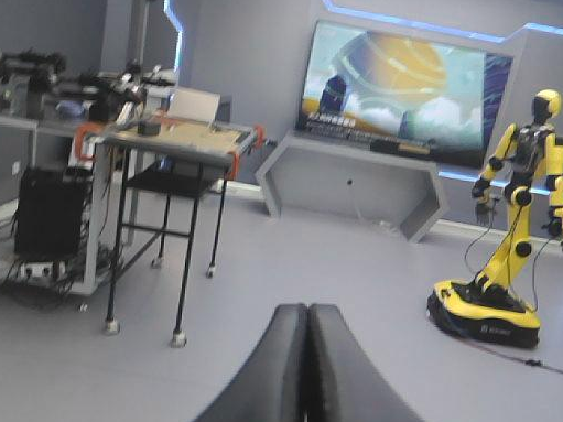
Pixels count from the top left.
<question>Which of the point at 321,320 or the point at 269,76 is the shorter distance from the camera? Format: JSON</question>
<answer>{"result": "point at 321,320"}</answer>
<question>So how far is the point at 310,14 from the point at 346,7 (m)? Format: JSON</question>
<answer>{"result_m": 0.18}</answer>
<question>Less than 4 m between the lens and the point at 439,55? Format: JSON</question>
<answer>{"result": true}</answer>
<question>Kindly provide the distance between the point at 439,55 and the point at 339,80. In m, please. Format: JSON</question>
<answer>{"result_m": 0.50}</answer>
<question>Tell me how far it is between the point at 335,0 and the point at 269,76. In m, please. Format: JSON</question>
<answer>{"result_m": 0.50}</answer>
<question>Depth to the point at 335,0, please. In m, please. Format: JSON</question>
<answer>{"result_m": 2.69}</answer>
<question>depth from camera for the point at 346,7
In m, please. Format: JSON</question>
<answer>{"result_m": 2.70}</answer>
